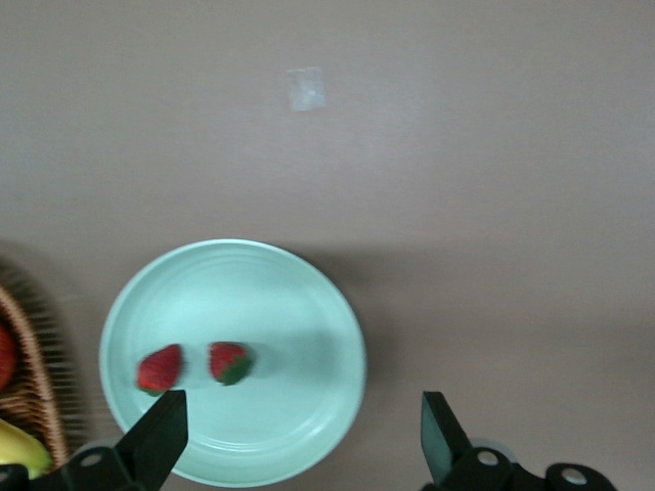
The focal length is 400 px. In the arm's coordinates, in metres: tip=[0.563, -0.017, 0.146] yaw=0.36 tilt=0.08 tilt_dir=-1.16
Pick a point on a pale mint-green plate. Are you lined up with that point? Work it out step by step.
Pale mint-green plate: at (260, 430)
Spot straight below the gripper: (316, 299)
Error right in the picture ~ -0.048 m
Error up in the picture ~ -0.111 m
Picture right, in the arm's axes = (cos(yaw), sin(yaw)) = (cos(0.36), sin(0.36)) = (0.936, 0.352)
Picture up, in the arm's axes = (-sin(yaw), cos(yaw)) = (-0.352, 0.936)
Move = error right * picture right + error up * picture up = -0.048 * (0.936, 0.352) + (-0.111) * (-0.352, 0.936) = (-0.006, -0.121) m
Goal = tip + move = (0.563, -0.017) + (-0.006, -0.121) = (0.557, -0.138) m
Distance to move = sqrt((-0.006)**2 + (-0.121)**2) = 0.121 m
Lined up (within 0.02 m)? 0.121 >= 0.02, so no
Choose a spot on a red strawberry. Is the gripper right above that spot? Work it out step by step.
Red strawberry: at (160, 368)
Spot straight below the gripper: (316, 299)
Error right in the picture ~ -0.116 m
Error up in the picture ~ -0.045 m
Picture right, in the arm's axes = (cos(yaw), sin(yaw)) = (cos(0.36), sin(0.36)) = (0.936, 0.352)
Picture up, in the arm's axes = (-sin(yaw), cos(yaw)) = (-0.352, 0.936)
Move = error right * picture right + error up * picture up = -0.116 * (0.936, 0.352) + (-0.045) * (-0.352, 0.936) = (-0.093, -0.083) m
Goal = tip + move = (0.563, -0.017) + (-0.093, -0.083) = (0.470, -0.100) m
Distance to move = sqrt((-0.093)**2 + (-0.083)**2) = 0.125 m
Lined up (within 0.02 m)? 0.125 >= 0.02, so no
